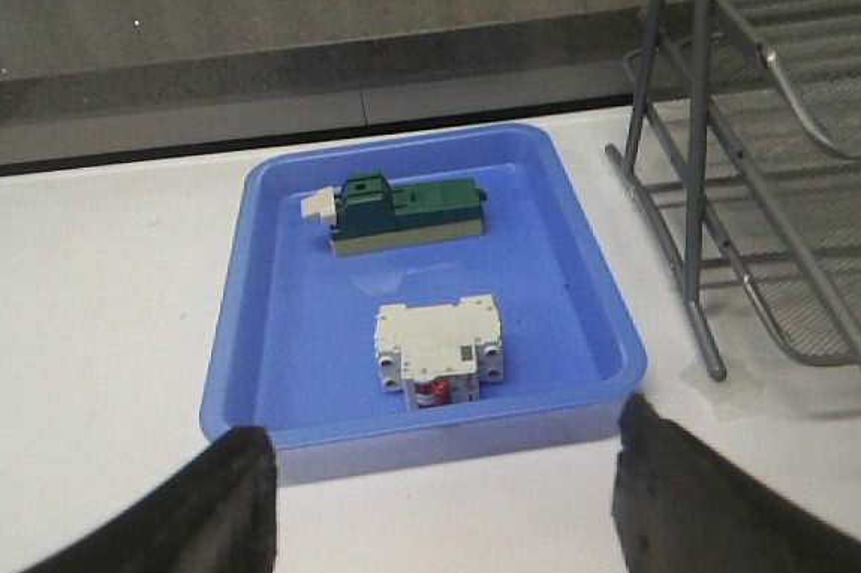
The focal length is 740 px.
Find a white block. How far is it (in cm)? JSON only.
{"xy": [440, 352], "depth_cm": 42.8}
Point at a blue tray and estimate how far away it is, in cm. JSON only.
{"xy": [286, 407], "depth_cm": 45.3}
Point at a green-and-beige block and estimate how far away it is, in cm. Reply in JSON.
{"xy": [406, 214], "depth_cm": 54.6}
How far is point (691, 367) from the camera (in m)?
0.45
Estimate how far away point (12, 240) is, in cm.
62.5
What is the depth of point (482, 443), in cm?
41.3
